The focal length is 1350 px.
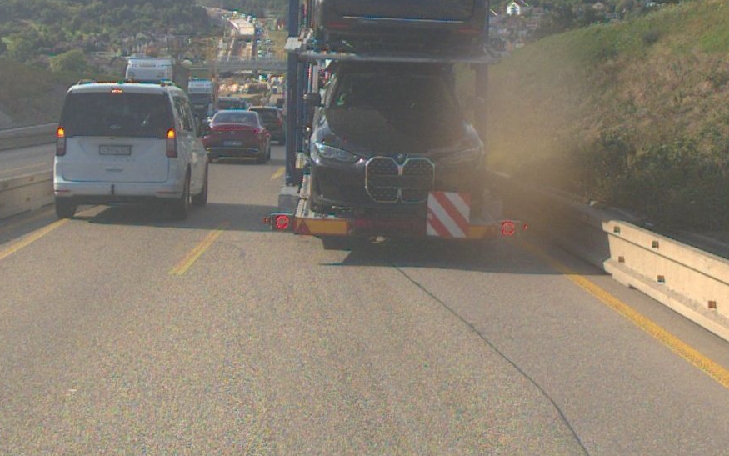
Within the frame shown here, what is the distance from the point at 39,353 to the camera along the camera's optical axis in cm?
845

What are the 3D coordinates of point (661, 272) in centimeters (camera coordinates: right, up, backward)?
(250, -35, -1138)

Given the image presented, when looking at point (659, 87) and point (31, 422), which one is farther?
point (659, 87)

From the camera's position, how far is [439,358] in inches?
330

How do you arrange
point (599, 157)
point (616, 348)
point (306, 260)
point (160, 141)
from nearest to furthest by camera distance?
point (616, 348)
point (306, 260)
point (160, 141)
point (599, 157)

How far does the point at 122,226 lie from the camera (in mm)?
17427

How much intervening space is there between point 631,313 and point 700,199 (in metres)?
7.06

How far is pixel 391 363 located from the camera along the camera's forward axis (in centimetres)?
825

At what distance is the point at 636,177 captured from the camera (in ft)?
70.4

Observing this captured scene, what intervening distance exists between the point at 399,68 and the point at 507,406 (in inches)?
333

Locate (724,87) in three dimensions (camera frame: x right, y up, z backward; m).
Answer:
(10.07, 3.75, -37.47)

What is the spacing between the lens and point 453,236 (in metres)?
13.2

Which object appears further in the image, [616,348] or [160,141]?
[160,141]

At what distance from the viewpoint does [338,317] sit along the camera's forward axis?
10.1 meters

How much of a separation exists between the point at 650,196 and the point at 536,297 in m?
10.2

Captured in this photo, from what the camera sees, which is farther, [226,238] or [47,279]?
[226,238]

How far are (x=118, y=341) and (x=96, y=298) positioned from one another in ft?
7.04

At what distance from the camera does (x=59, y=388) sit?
738cm

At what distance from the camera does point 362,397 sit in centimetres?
730

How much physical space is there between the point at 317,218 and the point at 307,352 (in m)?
4.93

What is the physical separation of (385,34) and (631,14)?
180ft

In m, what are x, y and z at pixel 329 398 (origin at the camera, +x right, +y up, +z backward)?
(-0.19, -0.86, -7.24)

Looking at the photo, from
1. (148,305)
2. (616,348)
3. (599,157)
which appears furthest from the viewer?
(599,157)
